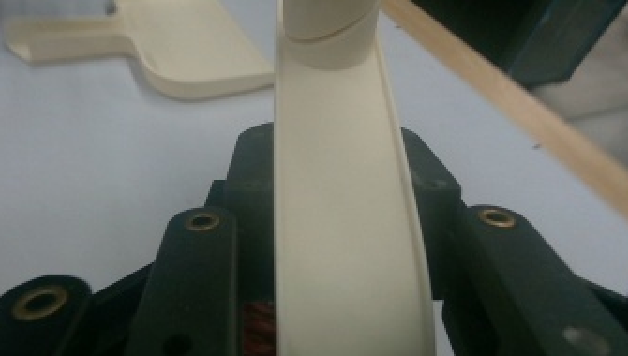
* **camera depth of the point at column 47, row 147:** 9.3 inches
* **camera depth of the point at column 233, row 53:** 13.5 inches
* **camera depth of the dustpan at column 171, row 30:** 13.6 inches
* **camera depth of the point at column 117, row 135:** 10.0 inches
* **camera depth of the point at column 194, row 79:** 11.1 inches
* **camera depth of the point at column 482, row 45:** 57.5 inches
